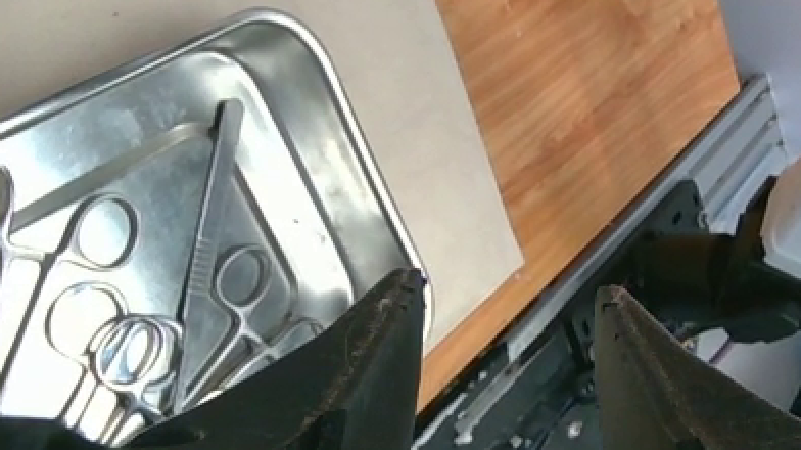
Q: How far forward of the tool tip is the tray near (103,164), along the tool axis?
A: About 4 in
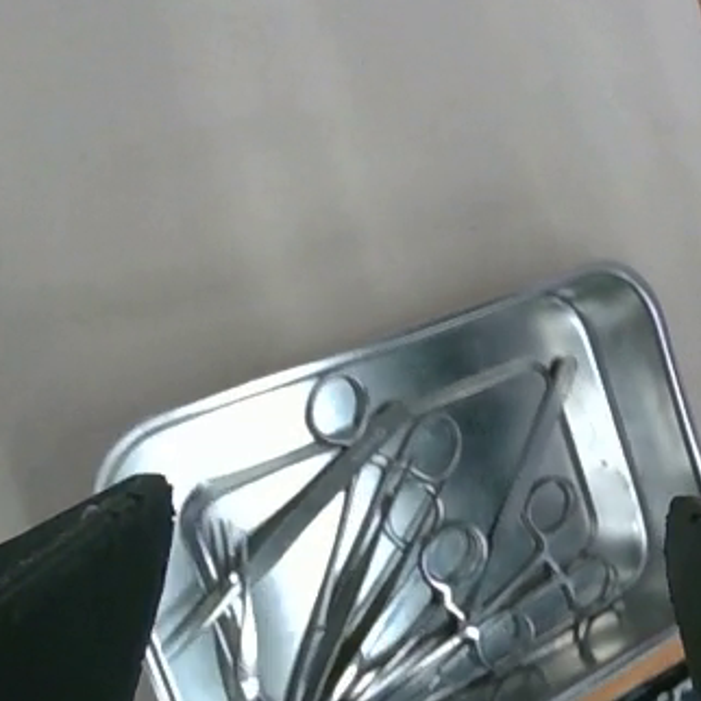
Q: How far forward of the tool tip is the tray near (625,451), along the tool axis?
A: About 6 in
